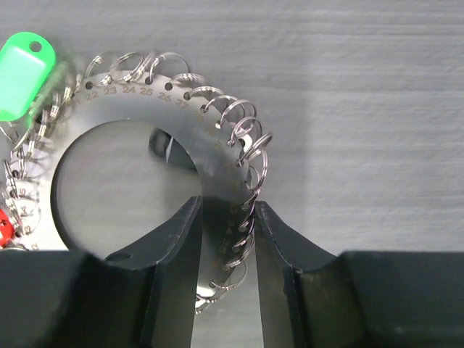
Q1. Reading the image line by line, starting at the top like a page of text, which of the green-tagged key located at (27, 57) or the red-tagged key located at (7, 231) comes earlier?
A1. The green-tagged key

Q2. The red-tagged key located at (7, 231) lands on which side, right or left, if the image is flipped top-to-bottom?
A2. Left

